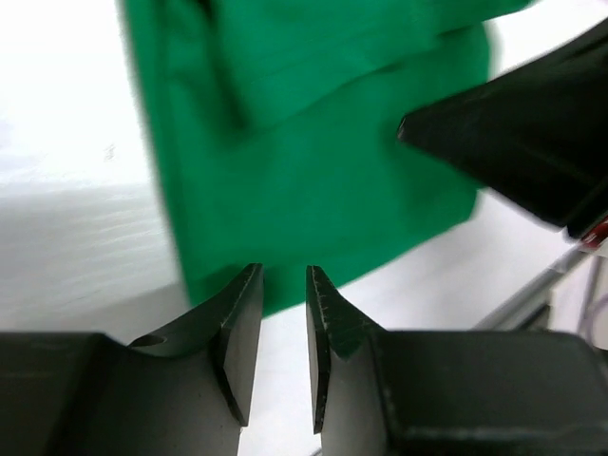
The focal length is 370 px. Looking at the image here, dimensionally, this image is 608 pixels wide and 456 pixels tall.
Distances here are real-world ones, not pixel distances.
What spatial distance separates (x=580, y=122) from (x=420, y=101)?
0.09 m

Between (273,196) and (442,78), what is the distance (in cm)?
14.4

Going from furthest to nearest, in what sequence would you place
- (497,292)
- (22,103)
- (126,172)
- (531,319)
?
1. (531,319)
2. (497,292)
3. (126,172)
4. (22,103)

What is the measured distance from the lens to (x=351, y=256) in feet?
0.72

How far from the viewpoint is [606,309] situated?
2.200ft

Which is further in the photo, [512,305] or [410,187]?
[512,305]

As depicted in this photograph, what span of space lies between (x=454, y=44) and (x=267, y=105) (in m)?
0.15

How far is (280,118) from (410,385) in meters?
0.14

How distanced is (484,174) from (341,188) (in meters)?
0.07

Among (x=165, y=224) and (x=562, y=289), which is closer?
(x=165, y=224)

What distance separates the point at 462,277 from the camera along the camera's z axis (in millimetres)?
324

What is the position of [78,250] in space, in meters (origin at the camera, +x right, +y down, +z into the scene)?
(-0.074, 0.006, 0.126)

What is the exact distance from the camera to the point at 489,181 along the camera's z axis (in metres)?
0.17

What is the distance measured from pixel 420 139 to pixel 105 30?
0.14 metres

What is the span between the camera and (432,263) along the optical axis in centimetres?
28.5

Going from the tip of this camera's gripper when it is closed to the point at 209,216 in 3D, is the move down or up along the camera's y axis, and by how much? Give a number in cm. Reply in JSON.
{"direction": "up", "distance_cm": 2.3}

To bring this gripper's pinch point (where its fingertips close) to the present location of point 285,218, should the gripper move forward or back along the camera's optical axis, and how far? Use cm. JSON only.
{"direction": "forward", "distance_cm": 3.3}

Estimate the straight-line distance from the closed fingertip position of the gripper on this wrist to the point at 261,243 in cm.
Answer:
3.1

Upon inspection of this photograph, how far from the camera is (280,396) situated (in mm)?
208

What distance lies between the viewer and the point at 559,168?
160 millimetres

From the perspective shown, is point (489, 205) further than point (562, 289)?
No

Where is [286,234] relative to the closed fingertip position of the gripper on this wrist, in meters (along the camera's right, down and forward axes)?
(0.000, -0.015, 0.036)

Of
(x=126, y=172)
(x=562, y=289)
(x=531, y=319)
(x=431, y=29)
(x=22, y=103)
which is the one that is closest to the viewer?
(x=22, y=103)

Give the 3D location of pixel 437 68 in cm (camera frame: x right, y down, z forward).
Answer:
(8.8, -10.1, 23.1)

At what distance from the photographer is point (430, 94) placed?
232 millimetres

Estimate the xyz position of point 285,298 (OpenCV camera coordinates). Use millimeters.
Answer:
(-6, 35, 193)

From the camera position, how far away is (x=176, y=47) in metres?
0.13
